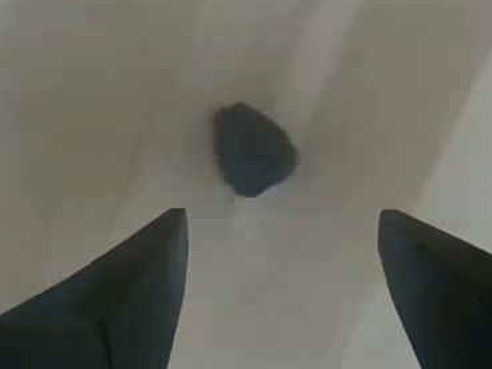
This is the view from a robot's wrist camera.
TCP line-up move for the small dark berry (cm; positive means right and down): -1, -1
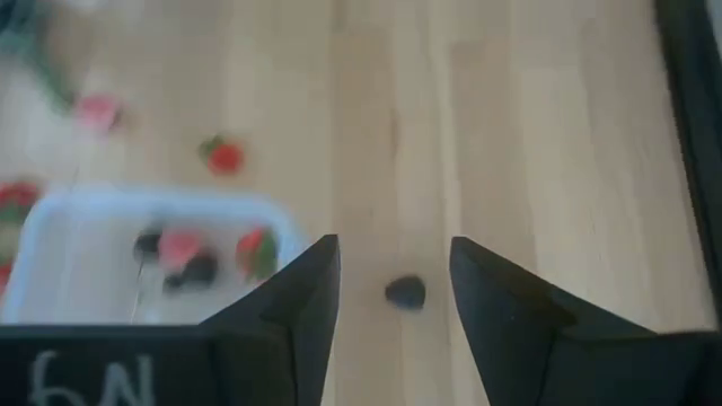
TCP line-up move for the dark berry (cm; count right and down as positive): 2, 9
